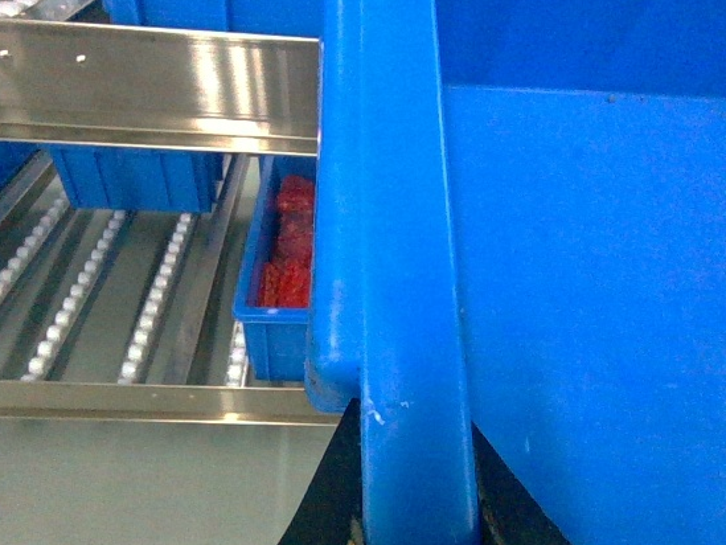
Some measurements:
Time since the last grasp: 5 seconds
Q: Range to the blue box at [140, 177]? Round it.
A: 41 in
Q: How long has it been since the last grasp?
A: It has been 5 seconds since the last grasp.
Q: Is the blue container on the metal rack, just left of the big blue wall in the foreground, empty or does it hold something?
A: It holds something red.
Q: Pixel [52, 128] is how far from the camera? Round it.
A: 20 in
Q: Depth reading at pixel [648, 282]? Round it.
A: 11 in
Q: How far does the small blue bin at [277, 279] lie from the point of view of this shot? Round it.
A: 34 in
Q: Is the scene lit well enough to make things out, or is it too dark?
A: Lit well enough
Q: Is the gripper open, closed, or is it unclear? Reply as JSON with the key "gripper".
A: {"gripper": "unclear"}
